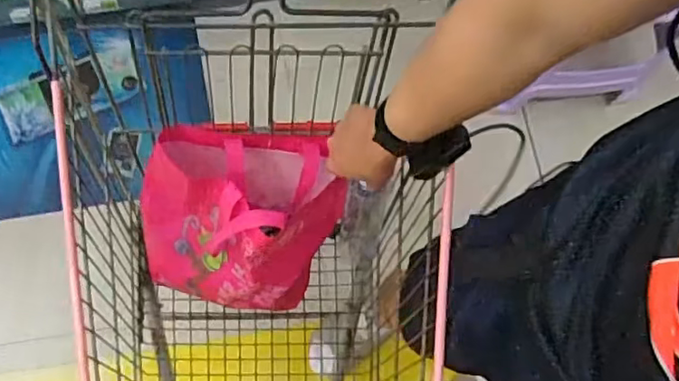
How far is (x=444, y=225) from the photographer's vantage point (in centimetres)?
65.9

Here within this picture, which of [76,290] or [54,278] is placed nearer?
[76,290]

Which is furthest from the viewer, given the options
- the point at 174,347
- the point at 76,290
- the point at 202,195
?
the point at 174,347

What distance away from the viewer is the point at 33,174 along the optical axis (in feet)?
4.596

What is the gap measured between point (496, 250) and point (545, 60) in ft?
0.534

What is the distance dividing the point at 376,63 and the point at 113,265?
0.435m

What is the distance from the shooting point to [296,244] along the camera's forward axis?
31.37 inches

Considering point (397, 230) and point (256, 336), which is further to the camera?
point (256, 336)

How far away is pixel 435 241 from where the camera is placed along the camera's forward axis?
2.233ft

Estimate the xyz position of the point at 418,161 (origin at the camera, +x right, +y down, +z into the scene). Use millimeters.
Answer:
(80, -29, 643)

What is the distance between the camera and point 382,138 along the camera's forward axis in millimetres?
617

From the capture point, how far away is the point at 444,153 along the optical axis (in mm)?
640

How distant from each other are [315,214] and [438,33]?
1.196 feet

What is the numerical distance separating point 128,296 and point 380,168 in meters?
0.420

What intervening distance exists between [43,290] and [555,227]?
4.050 ft

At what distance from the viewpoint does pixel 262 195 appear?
0.875 metres

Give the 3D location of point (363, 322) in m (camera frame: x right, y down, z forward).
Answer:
(0.037, 0.220, 0.978)

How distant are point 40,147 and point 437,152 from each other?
112.8 cm

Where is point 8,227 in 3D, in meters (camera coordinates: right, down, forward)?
(-0.787, 0.086, 1.302)

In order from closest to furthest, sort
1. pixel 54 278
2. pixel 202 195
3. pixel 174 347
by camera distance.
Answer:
pixel 202 195 < pixel 174 347 < pixel 54 278

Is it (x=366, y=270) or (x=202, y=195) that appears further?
(x=366, y=270)

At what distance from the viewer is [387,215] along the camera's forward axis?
2.940ft

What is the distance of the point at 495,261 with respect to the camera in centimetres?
53.9
